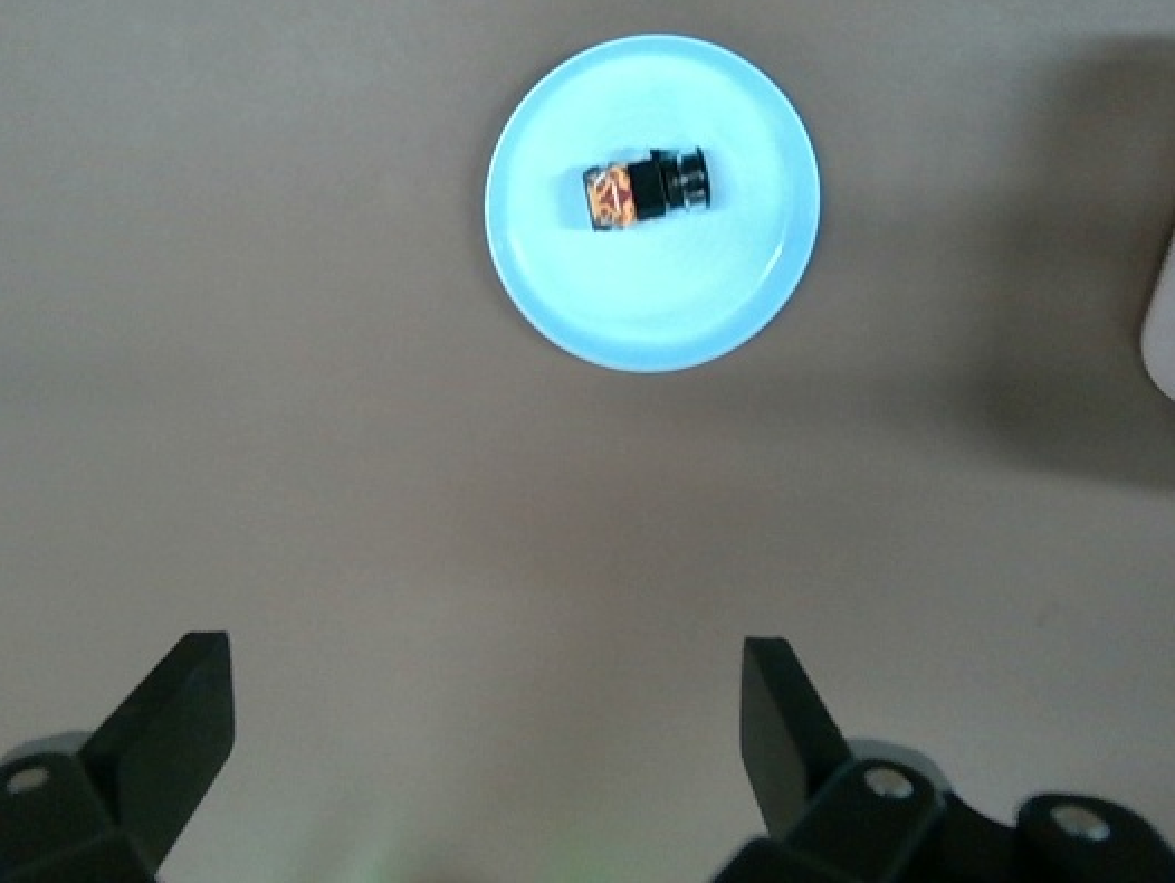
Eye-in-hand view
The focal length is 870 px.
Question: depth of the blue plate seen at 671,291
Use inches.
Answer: 20.0 inches.

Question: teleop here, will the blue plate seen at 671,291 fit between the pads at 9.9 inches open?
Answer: Yes.

